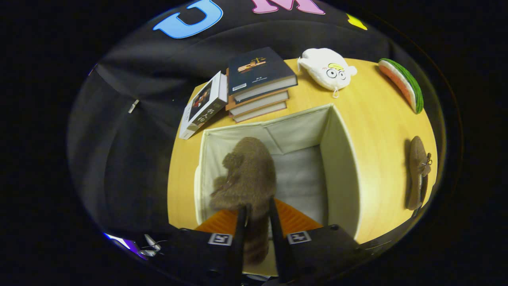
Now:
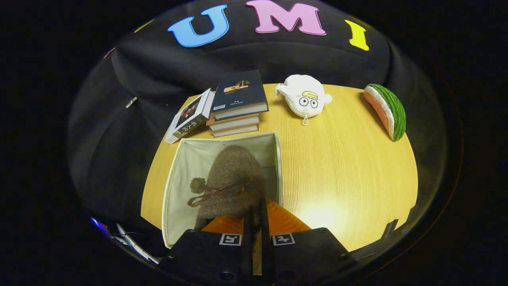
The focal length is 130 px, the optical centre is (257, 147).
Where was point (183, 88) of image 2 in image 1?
[187, 80]
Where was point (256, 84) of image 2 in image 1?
[274, 59]
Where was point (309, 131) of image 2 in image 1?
[342, 104]
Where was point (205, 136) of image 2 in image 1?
[225, 123]
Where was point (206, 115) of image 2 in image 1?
[224, 99]
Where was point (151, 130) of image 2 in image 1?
[161, 129]
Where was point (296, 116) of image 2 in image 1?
[324, 89]
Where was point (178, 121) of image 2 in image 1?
[190, 112]
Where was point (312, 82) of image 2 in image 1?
[332, 54]
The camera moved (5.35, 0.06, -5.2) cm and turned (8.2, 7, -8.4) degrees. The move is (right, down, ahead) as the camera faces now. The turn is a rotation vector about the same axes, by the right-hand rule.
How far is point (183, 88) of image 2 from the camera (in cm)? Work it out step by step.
Same point in image 1: (187, 80)
Lens distortion: too large to triangulate
Depth ≈ 65.2 cm
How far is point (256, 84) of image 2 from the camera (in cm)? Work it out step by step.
Same point in image 1: (274, 59)
Lens distortion: too large to triangulate
Depth ≈ 39.3 cm
